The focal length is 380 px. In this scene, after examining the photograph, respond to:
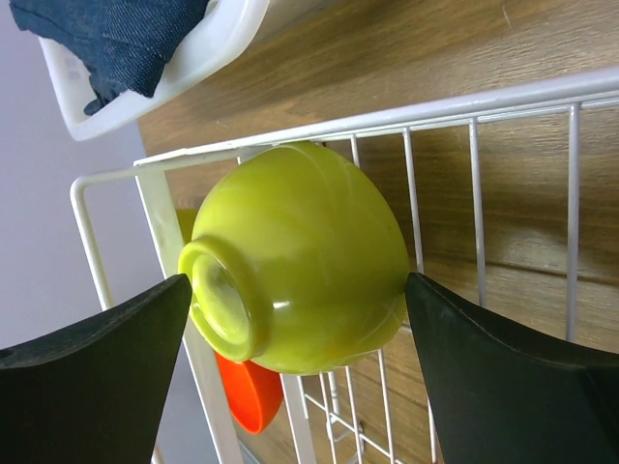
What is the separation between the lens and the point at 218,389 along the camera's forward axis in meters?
0.220

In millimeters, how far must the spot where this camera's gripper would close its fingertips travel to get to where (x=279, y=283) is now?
17

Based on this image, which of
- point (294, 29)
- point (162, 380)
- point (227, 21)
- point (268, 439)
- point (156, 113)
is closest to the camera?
point (227, 21)

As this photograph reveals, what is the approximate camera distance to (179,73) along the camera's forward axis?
0.116m

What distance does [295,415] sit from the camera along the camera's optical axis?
261 mm

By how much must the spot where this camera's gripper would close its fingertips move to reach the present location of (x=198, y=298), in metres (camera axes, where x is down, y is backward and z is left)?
(0.008, -0.015, 0.043)

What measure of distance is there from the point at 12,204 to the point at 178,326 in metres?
0.498

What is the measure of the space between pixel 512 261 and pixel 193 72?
0.145 meters

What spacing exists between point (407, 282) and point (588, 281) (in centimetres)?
6.8

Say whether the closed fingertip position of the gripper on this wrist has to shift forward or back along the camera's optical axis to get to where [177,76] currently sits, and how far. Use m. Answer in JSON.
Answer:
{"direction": "back", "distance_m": 0.031}

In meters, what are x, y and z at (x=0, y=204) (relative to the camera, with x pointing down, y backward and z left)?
(-0.038, -0.484, 0.402)

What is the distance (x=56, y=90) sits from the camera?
32.5 cm

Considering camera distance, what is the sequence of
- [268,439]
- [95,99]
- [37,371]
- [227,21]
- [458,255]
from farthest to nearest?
1. [268,439]
2. [95,99]
3. [458,255]
4. [227,21]
5. [37,371]

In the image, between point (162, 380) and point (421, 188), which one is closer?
point (162, 380)

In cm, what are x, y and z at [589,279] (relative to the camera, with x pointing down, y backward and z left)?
(1.7, -14.2, -10.5)

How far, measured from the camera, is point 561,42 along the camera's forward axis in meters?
0.127

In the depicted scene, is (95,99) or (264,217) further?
(95,99)

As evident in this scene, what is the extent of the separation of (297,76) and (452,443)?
211mm

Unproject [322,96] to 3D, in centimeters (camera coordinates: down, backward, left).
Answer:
(-8.2, -22.4, -0.6)

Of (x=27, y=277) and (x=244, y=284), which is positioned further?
(x=27, y=277)

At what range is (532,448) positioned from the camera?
6.8 cm

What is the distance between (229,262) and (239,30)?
76 mm

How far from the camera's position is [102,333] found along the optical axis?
0.090m

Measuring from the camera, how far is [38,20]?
0.226 m

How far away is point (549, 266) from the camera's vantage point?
0.152m

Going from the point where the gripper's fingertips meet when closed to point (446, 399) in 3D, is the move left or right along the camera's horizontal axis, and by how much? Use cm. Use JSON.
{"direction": "right", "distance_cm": 4.4}

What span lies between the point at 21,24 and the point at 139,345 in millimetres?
267
